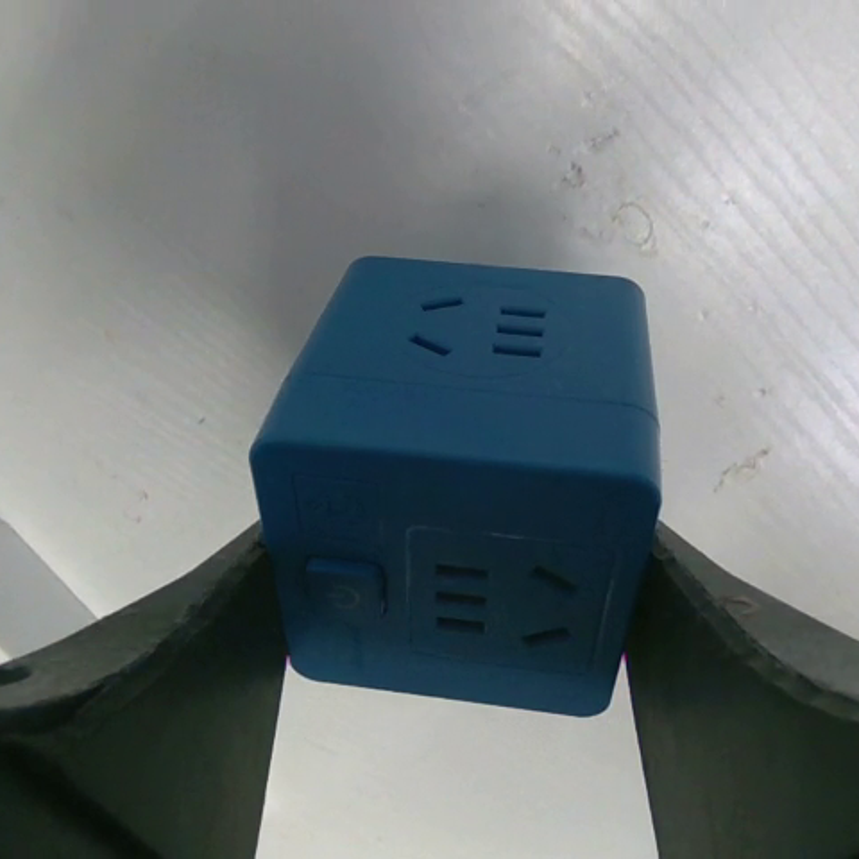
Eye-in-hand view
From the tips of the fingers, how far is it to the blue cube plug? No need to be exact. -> 5cm.
